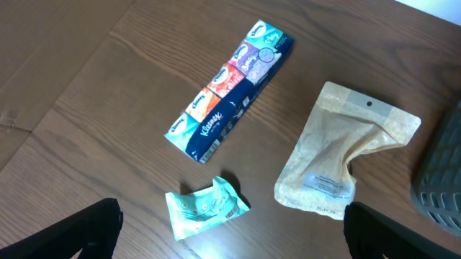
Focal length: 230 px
> Suppose the robot is aiming for the beige pouch but is positioned above the tissue pack by mistake. To fix this, should it move right or left?
A. right B. left
A.
> From the camera's view, does the beige pouch add to the count of things on the gripper's right side?
A. yes B. no
A.
> To approach the teal packet at (207, 206) from its side facing toward the gripper, should you come in from the right or left, in the camera's view?
A. right B. left
A.
